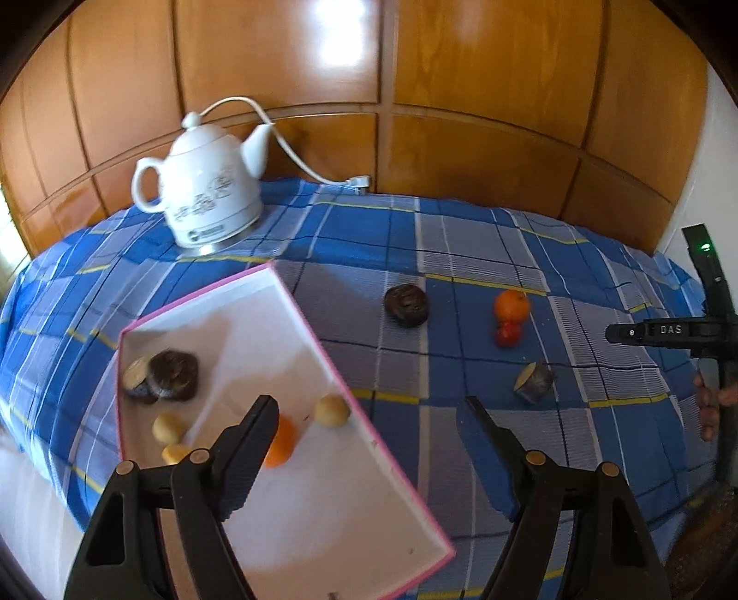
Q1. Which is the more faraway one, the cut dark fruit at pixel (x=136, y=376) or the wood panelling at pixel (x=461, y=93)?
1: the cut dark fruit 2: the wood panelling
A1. 2

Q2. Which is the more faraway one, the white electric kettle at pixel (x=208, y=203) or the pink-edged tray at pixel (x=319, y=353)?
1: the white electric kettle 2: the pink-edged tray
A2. 1

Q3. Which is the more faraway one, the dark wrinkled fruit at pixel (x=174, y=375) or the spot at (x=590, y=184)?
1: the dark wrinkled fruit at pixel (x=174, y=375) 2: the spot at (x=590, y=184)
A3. 2

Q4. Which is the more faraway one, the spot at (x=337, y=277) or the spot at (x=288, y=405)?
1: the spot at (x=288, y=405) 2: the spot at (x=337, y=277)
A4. 2

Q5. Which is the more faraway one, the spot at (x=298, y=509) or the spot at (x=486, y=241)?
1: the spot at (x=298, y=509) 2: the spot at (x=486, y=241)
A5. 2

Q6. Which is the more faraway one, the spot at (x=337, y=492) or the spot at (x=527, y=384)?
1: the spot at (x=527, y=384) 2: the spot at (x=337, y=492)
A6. 1

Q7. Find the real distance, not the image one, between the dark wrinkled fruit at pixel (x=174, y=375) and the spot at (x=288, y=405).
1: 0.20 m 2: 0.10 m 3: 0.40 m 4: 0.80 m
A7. 2

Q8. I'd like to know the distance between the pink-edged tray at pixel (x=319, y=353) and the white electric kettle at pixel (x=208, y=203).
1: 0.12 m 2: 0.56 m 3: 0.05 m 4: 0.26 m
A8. 4

